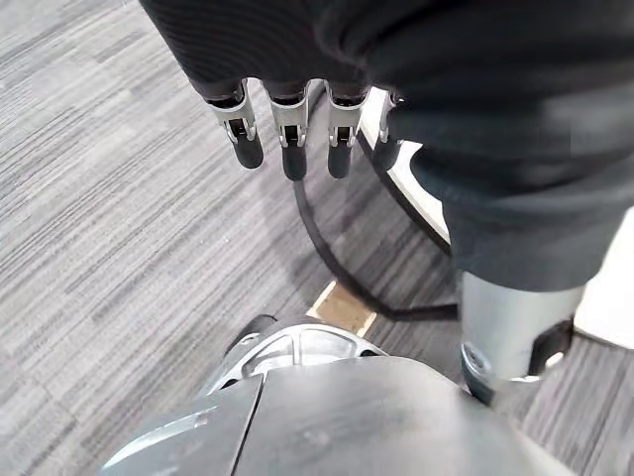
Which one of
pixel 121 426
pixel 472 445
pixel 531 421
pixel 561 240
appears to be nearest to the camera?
pixel 561 240

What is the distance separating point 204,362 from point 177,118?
475 mm

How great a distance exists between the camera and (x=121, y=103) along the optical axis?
1.969ft

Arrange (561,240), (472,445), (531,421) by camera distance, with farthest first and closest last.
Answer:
(531,421) → (472,445) → (561,240)

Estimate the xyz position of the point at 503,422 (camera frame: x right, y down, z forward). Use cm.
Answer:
(6.8, 6.7, 11.5)

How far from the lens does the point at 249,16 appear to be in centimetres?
6.7

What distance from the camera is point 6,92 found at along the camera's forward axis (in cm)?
57.6

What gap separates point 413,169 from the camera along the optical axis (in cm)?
7.6

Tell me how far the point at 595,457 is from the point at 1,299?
1.142 m

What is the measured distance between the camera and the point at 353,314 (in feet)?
1.877

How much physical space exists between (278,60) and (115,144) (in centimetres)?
65.3

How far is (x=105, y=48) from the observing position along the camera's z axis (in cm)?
62.7

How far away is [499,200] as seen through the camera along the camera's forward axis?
0.199ft

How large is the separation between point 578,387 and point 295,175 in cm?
77.6

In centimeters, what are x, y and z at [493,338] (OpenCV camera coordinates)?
(4.7, 2.6, 8.4)

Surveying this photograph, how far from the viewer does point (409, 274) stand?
60.5 cm

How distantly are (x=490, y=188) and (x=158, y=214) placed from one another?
1.993 ft

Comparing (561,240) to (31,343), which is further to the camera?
(31,343)

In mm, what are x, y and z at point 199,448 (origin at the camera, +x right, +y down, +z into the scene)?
(-53, 84, 125)

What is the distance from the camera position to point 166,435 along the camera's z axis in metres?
0.145

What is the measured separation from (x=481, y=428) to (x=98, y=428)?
600 mm

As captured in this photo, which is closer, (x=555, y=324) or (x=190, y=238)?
(x=555, y=324)

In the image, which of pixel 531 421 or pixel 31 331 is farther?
pixel 531 421
